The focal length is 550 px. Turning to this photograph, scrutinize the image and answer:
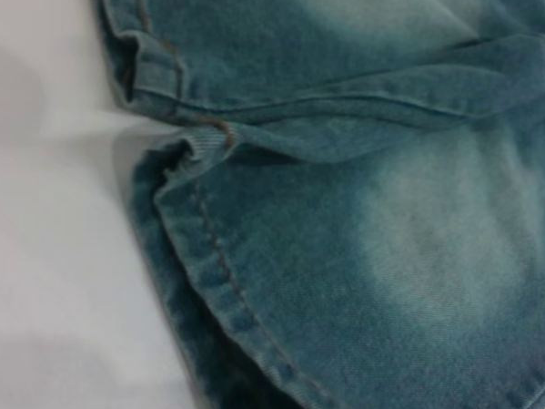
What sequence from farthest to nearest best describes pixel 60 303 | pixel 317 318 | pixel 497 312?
1. pixel 497 312
2. pixel 317 318
3. pixel 60 303

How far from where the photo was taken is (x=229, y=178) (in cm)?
19.4

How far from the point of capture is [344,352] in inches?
8.10

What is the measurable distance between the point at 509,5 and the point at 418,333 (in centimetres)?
24.4

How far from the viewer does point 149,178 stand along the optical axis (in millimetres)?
171

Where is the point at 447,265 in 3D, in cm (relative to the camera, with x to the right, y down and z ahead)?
(8.0, 2.8, 25.6)

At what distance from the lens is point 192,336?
17.4cm

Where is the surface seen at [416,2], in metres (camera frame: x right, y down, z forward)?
(0.073, -0.103, 0.285)

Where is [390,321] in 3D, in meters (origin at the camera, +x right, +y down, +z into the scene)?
(0.048, 0.047, 0.225)

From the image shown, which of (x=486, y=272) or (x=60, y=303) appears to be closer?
(x=60, y=303)

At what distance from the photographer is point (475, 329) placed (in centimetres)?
25.7

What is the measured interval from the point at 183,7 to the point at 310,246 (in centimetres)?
9.9

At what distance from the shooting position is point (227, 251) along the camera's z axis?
0.186 m

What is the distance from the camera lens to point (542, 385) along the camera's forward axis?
0.888 feet

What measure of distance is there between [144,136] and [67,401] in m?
0.083

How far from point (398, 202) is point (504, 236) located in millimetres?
78

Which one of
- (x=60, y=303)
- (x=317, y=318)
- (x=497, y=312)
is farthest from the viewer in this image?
(x=497, y=312)

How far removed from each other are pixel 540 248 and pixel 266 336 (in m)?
0.191

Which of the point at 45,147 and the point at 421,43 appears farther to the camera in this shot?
the point at 421,43

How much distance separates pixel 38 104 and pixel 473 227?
0.205 m

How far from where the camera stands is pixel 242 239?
0.191m

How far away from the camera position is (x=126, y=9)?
7.30 inches

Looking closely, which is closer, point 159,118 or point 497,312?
point 159,118
